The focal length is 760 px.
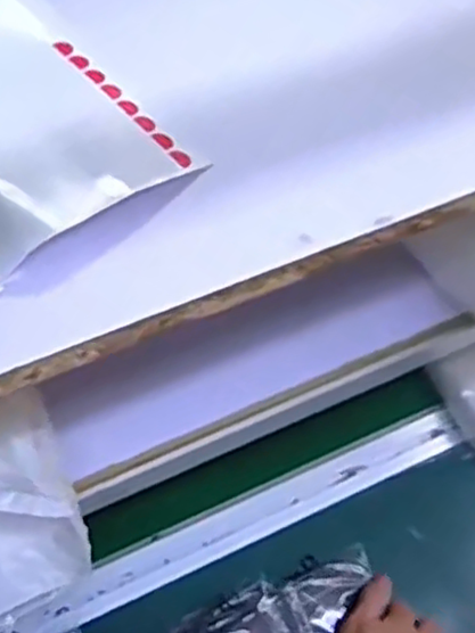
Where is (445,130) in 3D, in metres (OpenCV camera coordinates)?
(0.079, -0.071, 0.303)

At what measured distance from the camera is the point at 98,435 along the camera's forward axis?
490 mm

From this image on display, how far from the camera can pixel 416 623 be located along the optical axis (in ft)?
2.10

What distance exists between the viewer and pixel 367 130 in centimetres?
29.8

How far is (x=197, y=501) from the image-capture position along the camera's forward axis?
72.0 cm

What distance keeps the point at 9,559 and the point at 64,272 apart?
19.8 cm

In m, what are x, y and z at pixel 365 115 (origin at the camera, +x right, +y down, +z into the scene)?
(0.048, -0.077, 0.300)

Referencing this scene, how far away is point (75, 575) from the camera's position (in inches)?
17.06

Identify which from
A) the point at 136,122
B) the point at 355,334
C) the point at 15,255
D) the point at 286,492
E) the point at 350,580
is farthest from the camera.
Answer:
the point at 286,492

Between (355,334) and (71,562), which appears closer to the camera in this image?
(71,562)

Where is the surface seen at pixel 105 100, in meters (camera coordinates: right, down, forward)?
(-0.051, -0.083, 0.290)

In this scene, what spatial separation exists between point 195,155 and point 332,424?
54.3 cm

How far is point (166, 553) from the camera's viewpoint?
0.68m

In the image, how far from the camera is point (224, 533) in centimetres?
70.7

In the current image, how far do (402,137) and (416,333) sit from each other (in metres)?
0.30

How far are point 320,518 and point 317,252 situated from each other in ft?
1.70

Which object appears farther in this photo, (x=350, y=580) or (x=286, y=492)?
(x=286, y=492)

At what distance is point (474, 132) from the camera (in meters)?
0.30

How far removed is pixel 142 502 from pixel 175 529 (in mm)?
40

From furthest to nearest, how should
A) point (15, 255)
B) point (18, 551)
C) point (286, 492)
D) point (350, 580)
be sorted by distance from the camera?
point (286, 492)
point (350, 580)
point (18, 551)
point (15, 255)

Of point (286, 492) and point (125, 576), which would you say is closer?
point (125, 576)

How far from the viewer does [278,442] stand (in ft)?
2.51

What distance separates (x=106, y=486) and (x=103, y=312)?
0.883 feet
